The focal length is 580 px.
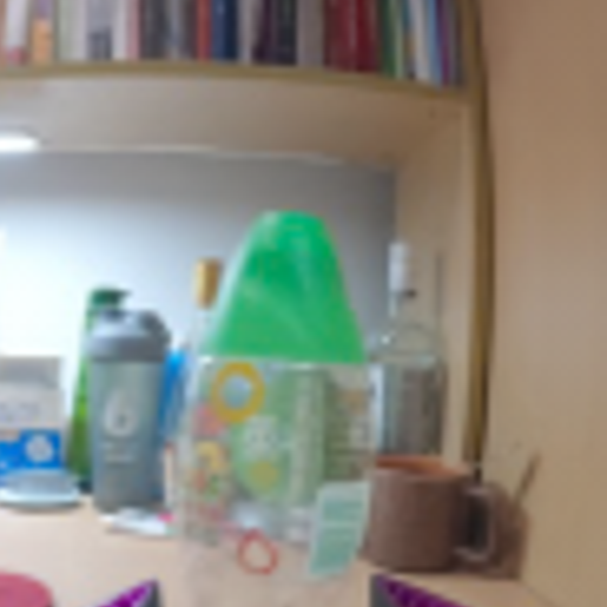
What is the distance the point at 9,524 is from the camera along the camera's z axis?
47.8 cm

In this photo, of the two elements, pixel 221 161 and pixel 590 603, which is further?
pixel 221 161

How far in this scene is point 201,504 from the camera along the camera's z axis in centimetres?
16.2

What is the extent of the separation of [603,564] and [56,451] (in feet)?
1.903

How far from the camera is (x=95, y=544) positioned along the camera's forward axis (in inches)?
18.22

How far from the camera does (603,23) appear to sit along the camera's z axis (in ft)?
1.182

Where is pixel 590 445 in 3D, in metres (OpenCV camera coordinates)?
(0.212, 0.098, 0.377)

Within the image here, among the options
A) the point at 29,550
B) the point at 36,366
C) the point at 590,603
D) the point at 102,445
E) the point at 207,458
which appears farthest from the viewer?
the point at 36,366

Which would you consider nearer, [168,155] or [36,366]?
[36,366]

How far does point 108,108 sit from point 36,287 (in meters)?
0.367

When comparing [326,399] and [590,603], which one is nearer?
[326,399]

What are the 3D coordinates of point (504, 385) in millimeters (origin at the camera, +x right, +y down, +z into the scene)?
(193, 75, 525)

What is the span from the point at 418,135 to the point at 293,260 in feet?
1.802

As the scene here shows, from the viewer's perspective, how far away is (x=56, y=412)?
62.5cm

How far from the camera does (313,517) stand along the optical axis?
6.51 inches

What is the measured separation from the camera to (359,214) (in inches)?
37.02

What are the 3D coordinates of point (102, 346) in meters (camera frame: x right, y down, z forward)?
(-0.207, 0.042, 0.571)

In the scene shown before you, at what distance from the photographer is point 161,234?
88.2 cm

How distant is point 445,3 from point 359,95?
16.7 centimetres

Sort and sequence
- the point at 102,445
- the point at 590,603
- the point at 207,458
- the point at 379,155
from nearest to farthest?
the point at 207,458 → the point at 590,603 → the point at 102,445 → the point at 379,155

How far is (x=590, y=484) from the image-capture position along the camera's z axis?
14.58 inches

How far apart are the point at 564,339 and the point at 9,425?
581 mm

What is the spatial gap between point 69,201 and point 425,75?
1.895ft
